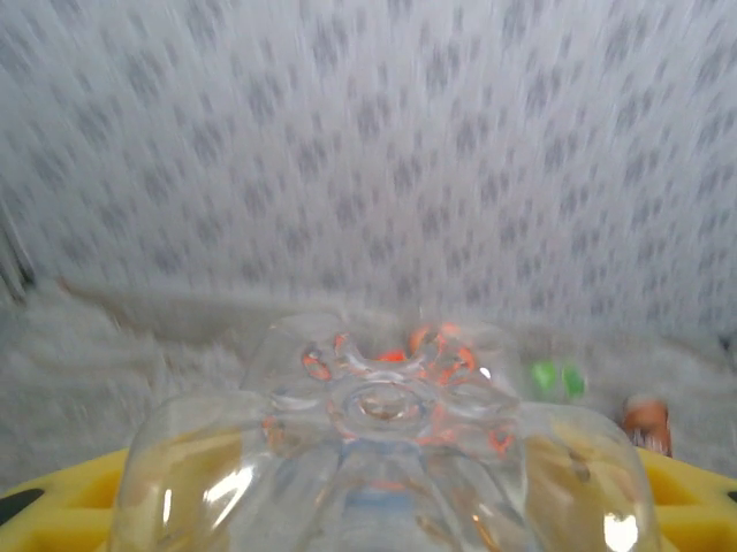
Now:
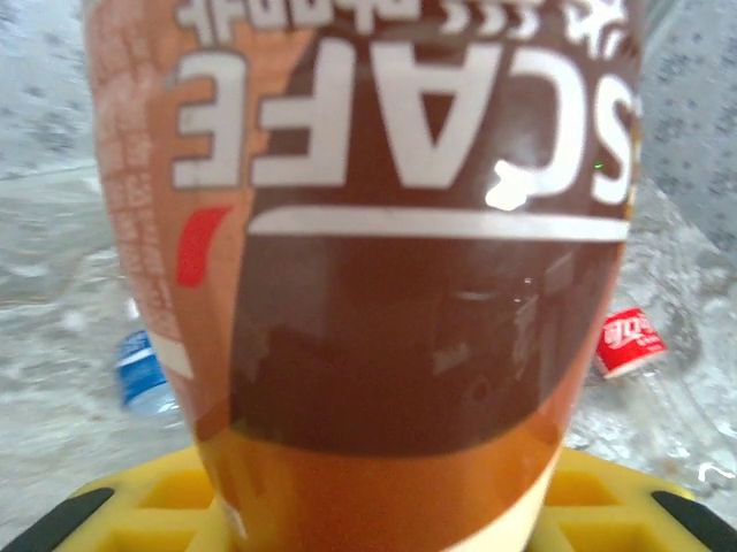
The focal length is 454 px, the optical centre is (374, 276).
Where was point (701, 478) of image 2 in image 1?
out of view
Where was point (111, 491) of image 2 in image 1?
on the gripper
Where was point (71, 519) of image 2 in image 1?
on the gripper
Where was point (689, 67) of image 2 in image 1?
out of view
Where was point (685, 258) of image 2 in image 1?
out of view
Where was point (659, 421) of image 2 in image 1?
out of view
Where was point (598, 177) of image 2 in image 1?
out of view
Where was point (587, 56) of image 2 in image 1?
out of view
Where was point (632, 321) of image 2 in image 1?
out of view
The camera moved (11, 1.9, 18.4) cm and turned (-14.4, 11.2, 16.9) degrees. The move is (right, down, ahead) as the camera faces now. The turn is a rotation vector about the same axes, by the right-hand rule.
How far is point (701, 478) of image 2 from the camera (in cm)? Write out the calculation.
Same point in image 1: out of view, so can't triangulate
Estimated depth ≈ 41.1 cm
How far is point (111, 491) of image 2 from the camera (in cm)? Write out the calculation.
Same point in image 1: it moves with the camera, so can't triangulate
Estimated depth ≈ 6.3 cm
